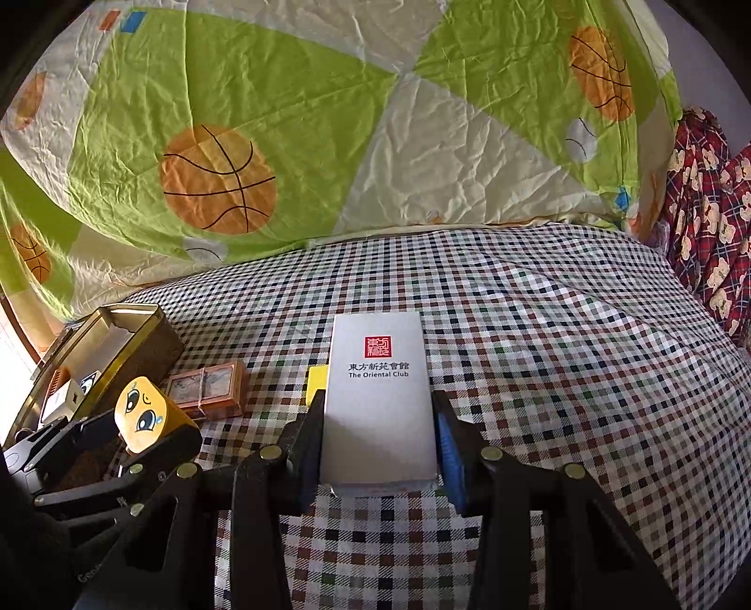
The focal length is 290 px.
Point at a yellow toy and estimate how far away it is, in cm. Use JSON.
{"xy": [147, 415], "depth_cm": 11.2}
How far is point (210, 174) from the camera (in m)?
0.268
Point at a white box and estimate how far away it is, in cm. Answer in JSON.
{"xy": [379, 435], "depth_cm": 9.5}
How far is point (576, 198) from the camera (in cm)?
31.4
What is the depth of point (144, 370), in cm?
19.2
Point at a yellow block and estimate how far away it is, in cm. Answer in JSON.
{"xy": [317, 373], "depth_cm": 16.3}
